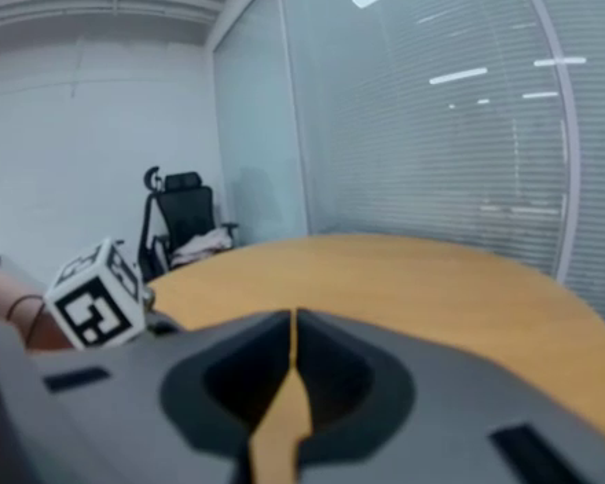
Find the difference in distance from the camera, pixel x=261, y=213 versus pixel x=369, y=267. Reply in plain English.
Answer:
The additional distance from the camera to pixel x=261, y=213, beyond pixel x=369, y=267, is 0.92 m.
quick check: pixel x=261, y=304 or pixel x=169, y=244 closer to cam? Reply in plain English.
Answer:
In this photo, of pixel x=261, y=304 and pixel x=169, y=244, the one closer to the camera is pixel x=261, y=304.
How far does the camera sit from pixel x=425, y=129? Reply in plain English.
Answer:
The depth at pixel x=425, y=129 is 0.56 m.
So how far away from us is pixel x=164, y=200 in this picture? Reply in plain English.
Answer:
Seen from the camera, pixel x=164, y=200 lies at a depth of 1.55 m.
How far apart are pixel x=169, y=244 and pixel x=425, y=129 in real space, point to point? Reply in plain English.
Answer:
distance from pixel x=169, y=244 to pixel x=425, y=129 is roughly 1.91 m
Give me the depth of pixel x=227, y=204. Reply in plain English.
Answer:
The distance from the camera to pixel x=227, y=204 is 1.91 m.
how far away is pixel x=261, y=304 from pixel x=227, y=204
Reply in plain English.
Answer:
The 3D distance between pixel x=227, y=204 and pixel x=261, y=304 comes to 1.70 m.
